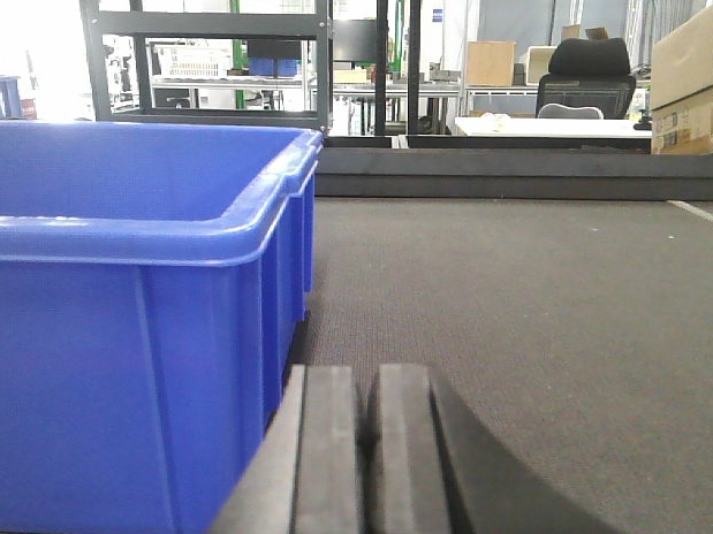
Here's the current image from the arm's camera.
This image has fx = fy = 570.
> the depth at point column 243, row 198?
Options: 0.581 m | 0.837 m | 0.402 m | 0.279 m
0.279 m
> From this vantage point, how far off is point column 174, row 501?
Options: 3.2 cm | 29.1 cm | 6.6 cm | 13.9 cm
29.1 cm
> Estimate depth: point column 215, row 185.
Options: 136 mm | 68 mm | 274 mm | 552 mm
552 mm
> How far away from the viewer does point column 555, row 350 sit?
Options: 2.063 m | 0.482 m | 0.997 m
0.482 m
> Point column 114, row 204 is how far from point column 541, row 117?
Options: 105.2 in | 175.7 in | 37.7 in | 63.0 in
105.2 in
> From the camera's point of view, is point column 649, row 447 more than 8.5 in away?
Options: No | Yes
Yes
